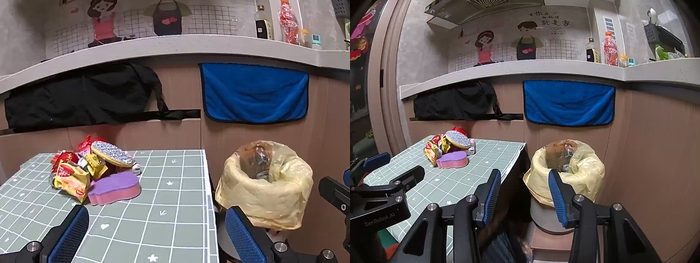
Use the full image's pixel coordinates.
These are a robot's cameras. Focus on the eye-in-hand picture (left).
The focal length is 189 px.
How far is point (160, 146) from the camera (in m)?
0.588
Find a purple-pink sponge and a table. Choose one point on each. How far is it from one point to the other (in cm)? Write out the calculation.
Purple-pink sponge: at (114, 189), depth ≈ 36.6 cm
Table: at (156, 253), depth ≈ 25.5 cm
Offset in the image plane ≈ 11.5 cm
Depth offset = 36.6 - 25.5 = 11.1 cm
Straight-line distance = √(offset in the image plane² + depth offset²) = √(11.5² + 11.1²) = 16.0 cm
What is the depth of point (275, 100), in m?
0.470
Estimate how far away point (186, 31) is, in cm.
90.5
